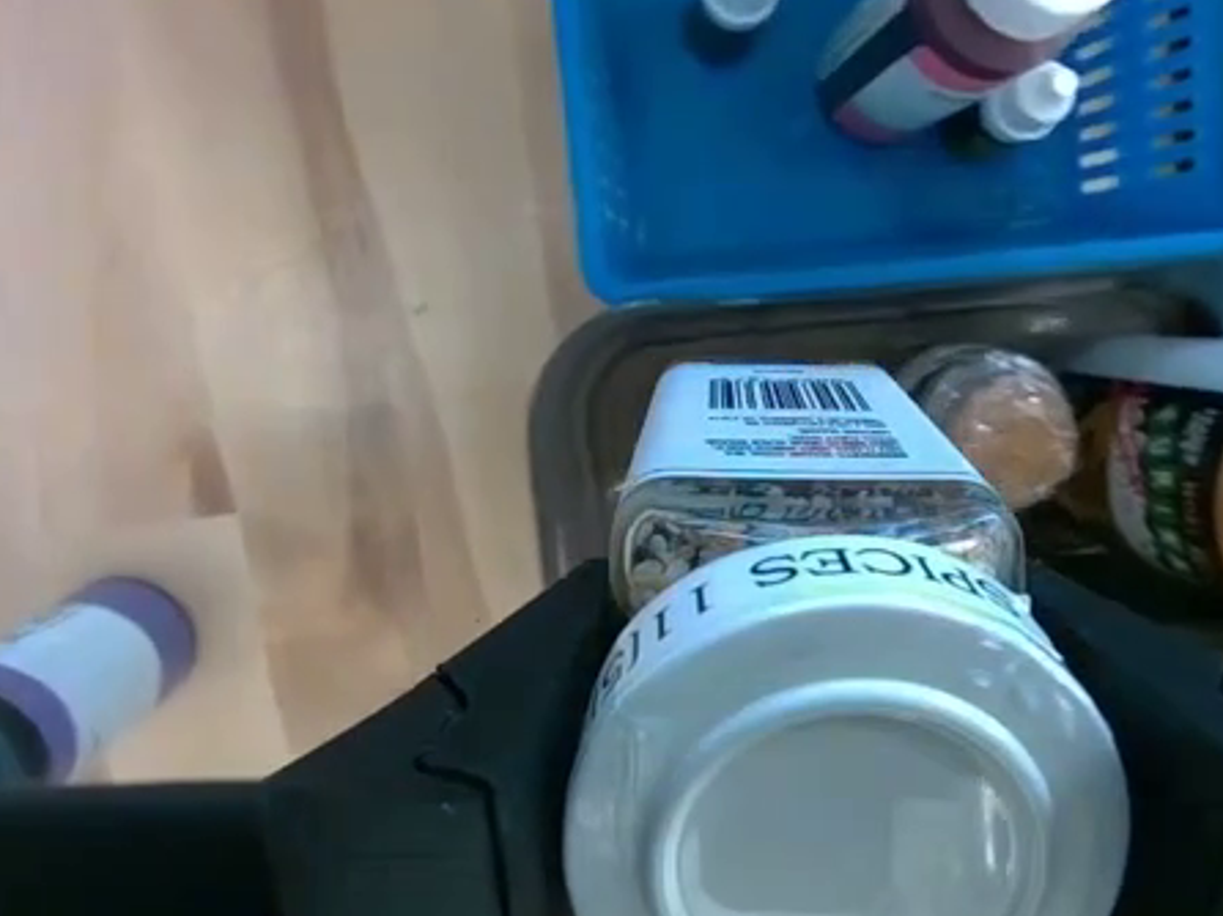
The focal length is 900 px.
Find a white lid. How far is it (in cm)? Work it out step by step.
Position in the image: (848, 785)
Opposite edges: (585, 744), (1111, 744)
Apparent size = 1111 - 585 = 526 px
Physical size ≈ 4.0 cm
Distance = focal length * physical size / apparent size = 900 * 4.0 / 526 = 6.8 cm
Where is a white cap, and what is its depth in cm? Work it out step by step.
Position in the image: (1032, 102)
Opposite edges: (989, 130), (1080, 79)
Apparent size = sqrt((1080 - 989)^2 + (130 - 79)^2) = 104 px
Physical size ≈ 2.3 cm
Distance = focal length * physical size / apparent size = 900 * 2.3 / 104 = 19.9 cm
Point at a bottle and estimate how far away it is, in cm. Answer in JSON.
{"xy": [952, 28], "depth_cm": 16.6}
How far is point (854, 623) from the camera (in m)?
0.06
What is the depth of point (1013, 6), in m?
0.15
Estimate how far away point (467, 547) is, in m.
0.24
